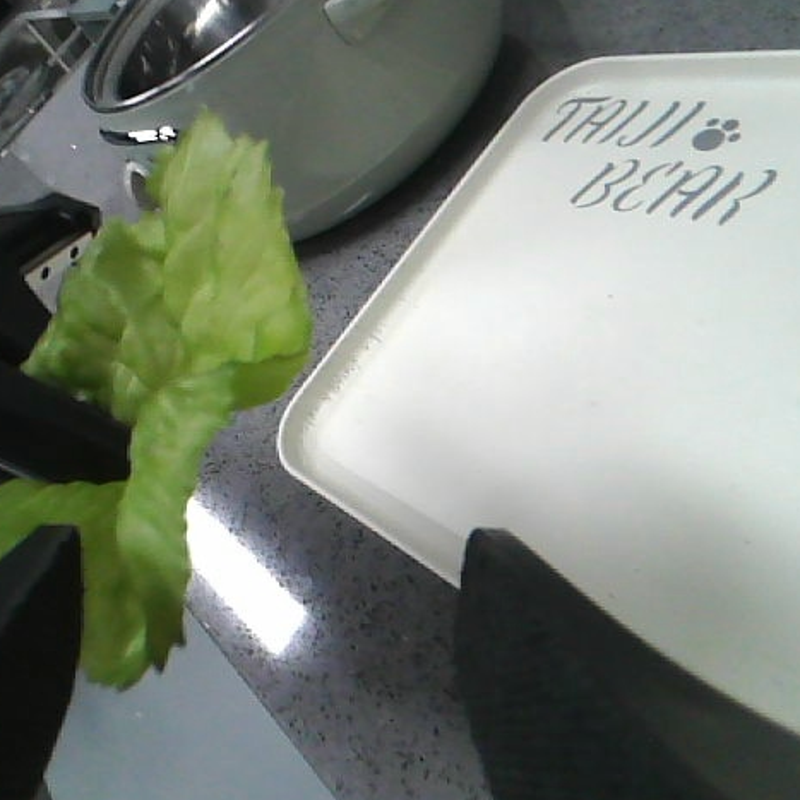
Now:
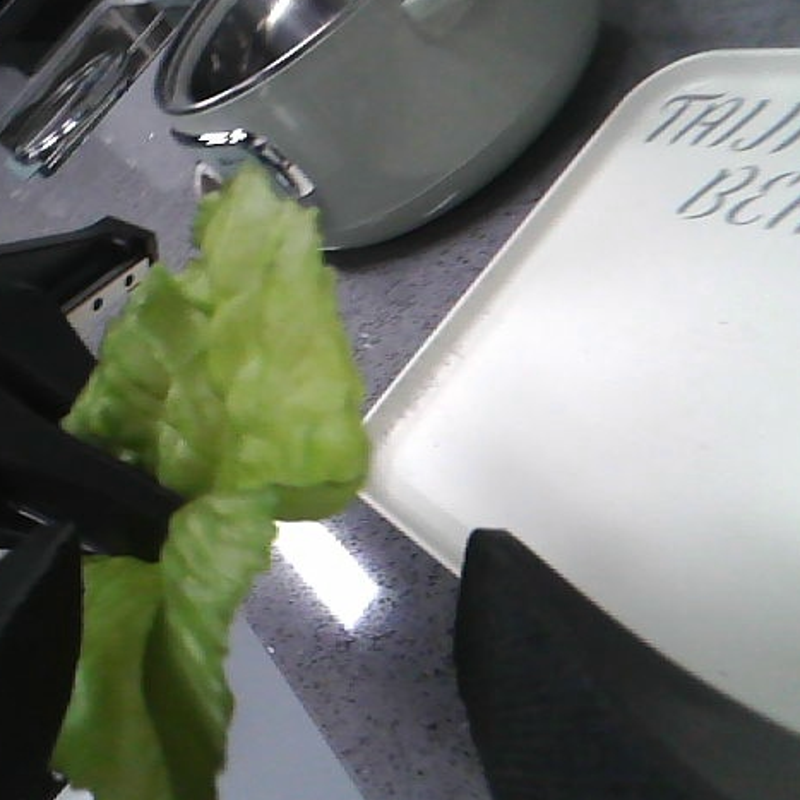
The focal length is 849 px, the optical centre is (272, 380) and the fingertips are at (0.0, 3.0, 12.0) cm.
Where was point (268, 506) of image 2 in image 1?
[226, 377]
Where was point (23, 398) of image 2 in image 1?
out of view
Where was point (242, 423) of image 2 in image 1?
[195, 342]
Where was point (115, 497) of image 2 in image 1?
[73, 430]
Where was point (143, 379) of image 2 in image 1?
[99, 322]
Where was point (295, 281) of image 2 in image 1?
[247, 204]
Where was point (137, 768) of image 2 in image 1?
[104, 636]
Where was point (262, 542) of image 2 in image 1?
[223, 407]
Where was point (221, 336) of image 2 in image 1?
[178, 266]
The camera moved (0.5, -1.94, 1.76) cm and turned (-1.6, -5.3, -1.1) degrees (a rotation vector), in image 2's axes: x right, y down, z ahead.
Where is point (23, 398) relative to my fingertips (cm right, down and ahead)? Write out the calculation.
Same point in image 1: out of view, so can't triangulate
Depth ~ 19.9 cm
Right of the camera = (x - centre x) * depth / focal length = (23 - 272) * 19.9 / 849 = -5.8 cm
Down from the camera = (y - centre y) * depth / focal length = (398 - 380) * 19.9 / 849 = 0.4 cm
Offset = (right, down, depth) - fingertips = (-5.8, 0.4, 19.9) - (0.0, 3.0, 12.0) = (-5.8, -2.6, 7.9) cm
Would the fingertips close on that exact spot? no
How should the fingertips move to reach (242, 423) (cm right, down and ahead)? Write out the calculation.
Same point in image 1: (195, 342)
Lens distortion: small
Corrected for the turn = (195, 342) rotated by (1.6, 5.3, 1.1) degrees = (275, 318)
Parallax in y = 318 - 423 = -105 px
Pixels from centre = 318 - 380 = -62 px
Depth = (focal length * move down - pixels from centre * move ahead) / parallax = (849 * (-1.94) - (-62) * 1.76) / (-105) = (-1647.06 - (-109.12)) / (-105) = -1537.94 / (-105) = 14.6 cm
Right of the camera = (x - centre x) * depth / focal length = (242 - 272) * 14.6 / 849 = -0.5 cm
Down from the camera = (y - centre y) * depth / focal length = (423 - 380) * 14.6 / 849 = 0.7 cm
Offset = (right, down, depth) - fingertips = (-0.5, 0.7, 14.6) - (0.0, 3.0, 12.0) = (-0.5, -2.3, 2.6) cm
Would the fingertips close on that exact spot? no
